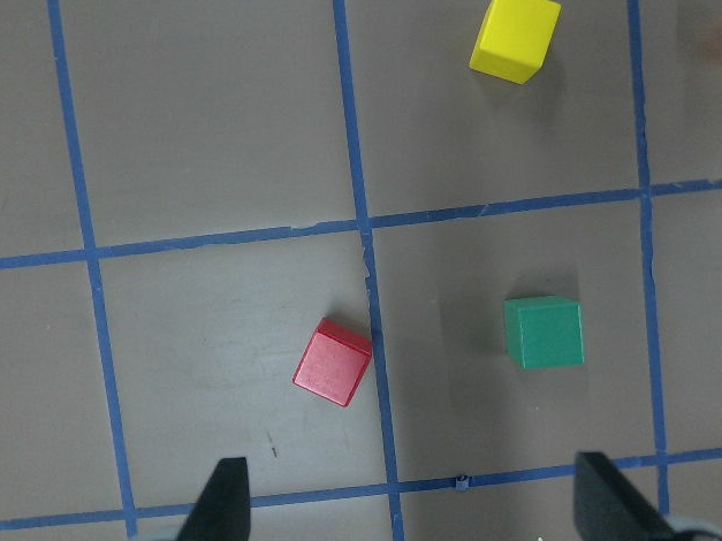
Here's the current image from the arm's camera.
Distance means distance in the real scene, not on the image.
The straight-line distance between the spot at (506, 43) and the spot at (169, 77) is 28 cm.
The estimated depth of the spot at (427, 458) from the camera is 48 cm.
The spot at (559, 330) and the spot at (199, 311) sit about 30 cm from each other.
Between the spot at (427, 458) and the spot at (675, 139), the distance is 35 cm.
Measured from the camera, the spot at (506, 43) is 40 cm away.
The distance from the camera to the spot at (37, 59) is 46 cm.
